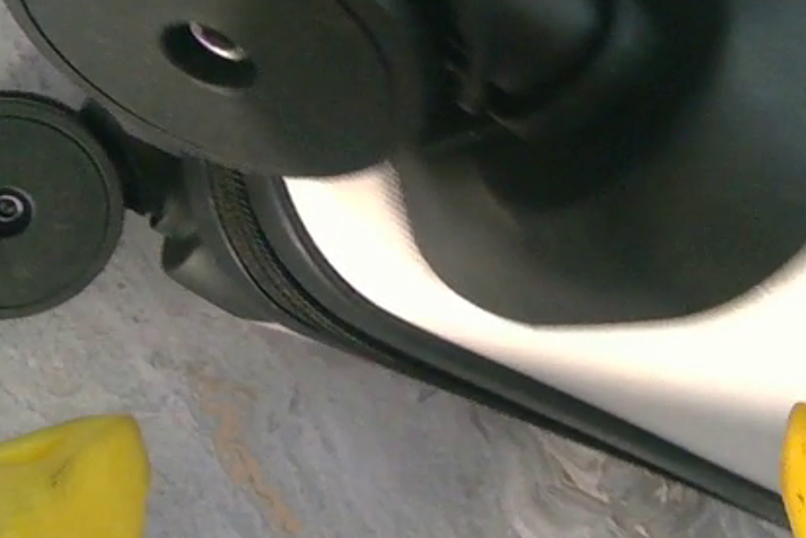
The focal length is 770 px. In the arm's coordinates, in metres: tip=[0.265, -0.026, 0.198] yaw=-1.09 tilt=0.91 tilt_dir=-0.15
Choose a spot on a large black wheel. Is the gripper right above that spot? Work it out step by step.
Large black wheel: pixel (214, 14)
Where the gripper would land: (93, 391)
Gap right in the image ≈ -0.032 m (as if seen from straight overhead; perspective puts the point's pixel right of the landing spot)
Gap up in the image ≈ 0.051 m
Image right, in the arm's axes = (cos(yaw), sin(yaw)) = (cos(-1.09), sin(-1.09)) = (0.462, -0.887)
Image up, in the arm's axes = (-sin(yaw), cos(yaw)) = (0.887, 0.462)
Move = gap right · image right + gap up · image up = -0.032 · (0.462, -0.887) + 0.051 · (0.887, 0.462) = (0.030, 0.052) m
New position = tip + move = (0.265, -0.026) + (0.030, 0.052) = (0.295, 0.026) m
Distance to move = √(0.030² + 0.052²) = 0.060 m
Lined up (within 0.02 m)? 0.060 ≥ 0.02, so no
